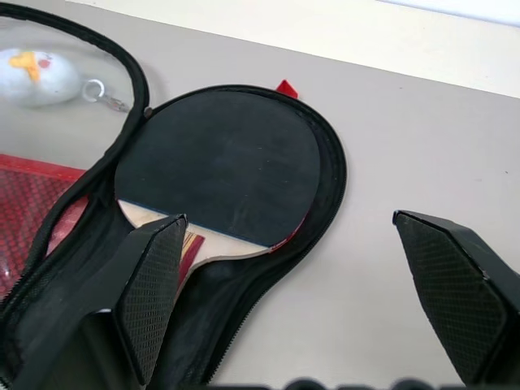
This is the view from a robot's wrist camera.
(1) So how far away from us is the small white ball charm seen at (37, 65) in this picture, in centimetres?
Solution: 28.9 cm
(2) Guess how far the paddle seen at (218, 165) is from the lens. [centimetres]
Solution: 25.8 cm
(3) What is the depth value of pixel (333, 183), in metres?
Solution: 0.259 m
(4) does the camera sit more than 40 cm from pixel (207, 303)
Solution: Nope
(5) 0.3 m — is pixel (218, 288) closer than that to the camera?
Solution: Yep
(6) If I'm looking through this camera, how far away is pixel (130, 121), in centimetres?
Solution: 27.0 cm
